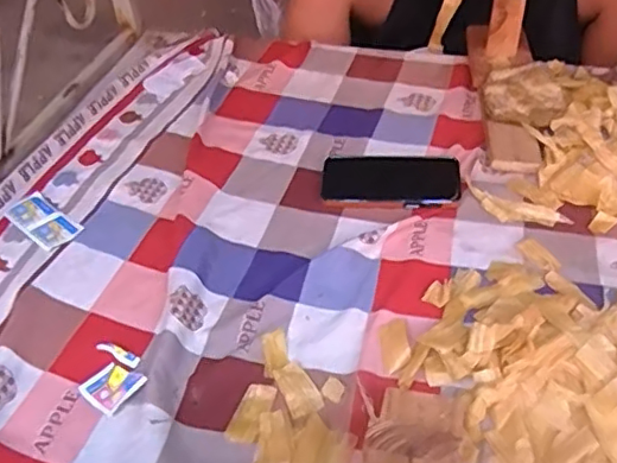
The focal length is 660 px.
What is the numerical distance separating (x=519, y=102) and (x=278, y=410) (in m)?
0.485

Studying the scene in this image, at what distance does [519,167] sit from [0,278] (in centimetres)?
59.0

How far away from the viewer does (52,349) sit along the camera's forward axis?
2.087 feet

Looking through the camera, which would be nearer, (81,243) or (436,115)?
(81,243)

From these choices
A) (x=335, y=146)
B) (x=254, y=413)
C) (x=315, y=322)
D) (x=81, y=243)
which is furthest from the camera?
(x=335, y=146)

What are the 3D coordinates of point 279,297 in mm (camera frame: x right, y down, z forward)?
(-29, 65, 656)

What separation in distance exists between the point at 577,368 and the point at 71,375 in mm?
451

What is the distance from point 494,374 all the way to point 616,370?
0.102m

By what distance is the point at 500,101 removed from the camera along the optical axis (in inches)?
31.86

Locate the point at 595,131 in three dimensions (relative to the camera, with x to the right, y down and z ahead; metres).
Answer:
(0.350, -0.122, 0.786)

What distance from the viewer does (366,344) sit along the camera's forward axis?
61.4cm

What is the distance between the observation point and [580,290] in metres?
0.641

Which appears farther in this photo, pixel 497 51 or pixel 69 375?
pixel 497 51

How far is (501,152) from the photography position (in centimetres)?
79.4

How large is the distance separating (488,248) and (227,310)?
28.4cm

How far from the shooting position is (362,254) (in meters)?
0.692

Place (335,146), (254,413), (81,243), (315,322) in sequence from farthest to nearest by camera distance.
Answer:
(335,146), (81,243), (315,322), (254,413)

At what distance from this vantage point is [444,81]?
3.067ft

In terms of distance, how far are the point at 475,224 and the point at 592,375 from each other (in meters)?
0.226

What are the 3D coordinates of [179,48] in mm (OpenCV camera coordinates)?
(-196, -280, 1016)

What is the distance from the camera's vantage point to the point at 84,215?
77.2cm

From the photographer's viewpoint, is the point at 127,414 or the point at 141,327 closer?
the point at 127,414

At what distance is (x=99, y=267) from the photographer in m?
0.711
